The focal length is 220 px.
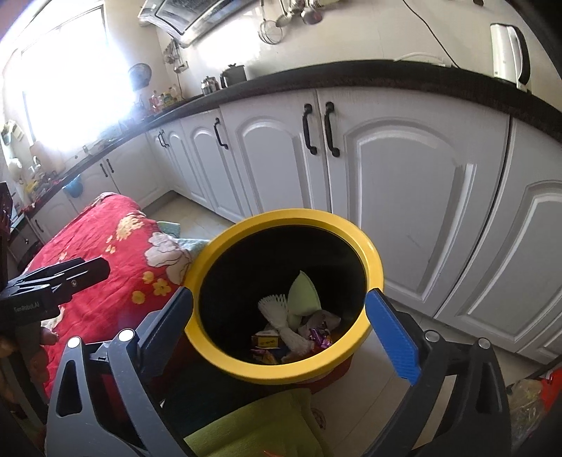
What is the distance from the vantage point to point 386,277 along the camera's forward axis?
57.3 centimetres

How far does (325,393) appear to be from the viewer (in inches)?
19.00

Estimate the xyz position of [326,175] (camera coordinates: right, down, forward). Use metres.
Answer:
(0.119, -0.140, 0.521)

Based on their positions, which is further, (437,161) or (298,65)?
(298,65)

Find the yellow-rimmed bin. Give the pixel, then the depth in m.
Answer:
[372,253], 0.256 m

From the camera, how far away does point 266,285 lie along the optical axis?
0.43m

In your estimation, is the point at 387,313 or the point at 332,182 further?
the point at 332,182

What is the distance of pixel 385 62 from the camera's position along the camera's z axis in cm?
23.6

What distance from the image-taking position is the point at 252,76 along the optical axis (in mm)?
1097

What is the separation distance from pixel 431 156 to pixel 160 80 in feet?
8.14

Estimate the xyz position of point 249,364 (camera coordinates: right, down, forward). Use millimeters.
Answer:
(-30, 134, 187)

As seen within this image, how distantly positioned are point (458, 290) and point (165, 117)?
4.654 feet

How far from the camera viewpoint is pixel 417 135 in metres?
0.30

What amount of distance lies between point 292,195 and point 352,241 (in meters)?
0.39

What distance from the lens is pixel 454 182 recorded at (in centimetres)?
29.3

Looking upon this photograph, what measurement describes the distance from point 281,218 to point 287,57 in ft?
3.39

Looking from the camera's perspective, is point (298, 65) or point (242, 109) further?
point (298, 65)

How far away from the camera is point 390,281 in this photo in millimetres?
570
